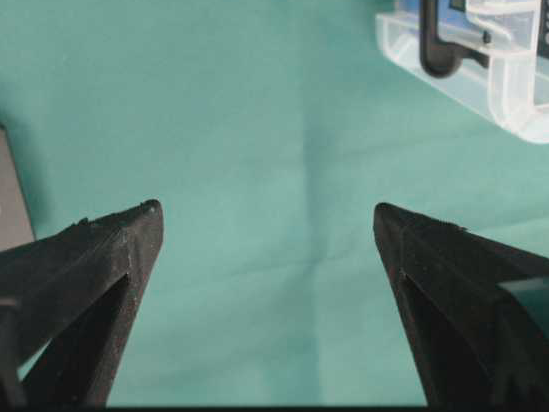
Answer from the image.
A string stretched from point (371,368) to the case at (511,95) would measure 31.5cm.
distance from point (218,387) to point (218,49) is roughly 26.4cm
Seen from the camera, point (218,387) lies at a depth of 50.2cm.
